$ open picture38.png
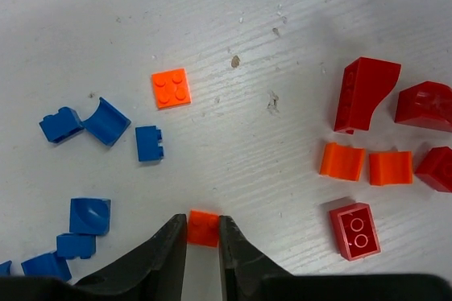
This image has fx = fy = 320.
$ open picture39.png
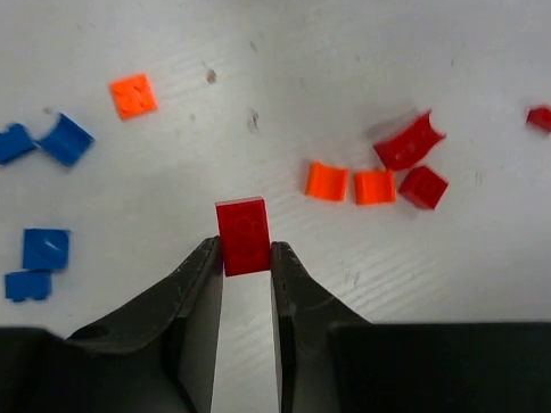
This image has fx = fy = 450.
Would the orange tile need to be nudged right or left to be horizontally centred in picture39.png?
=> Right.
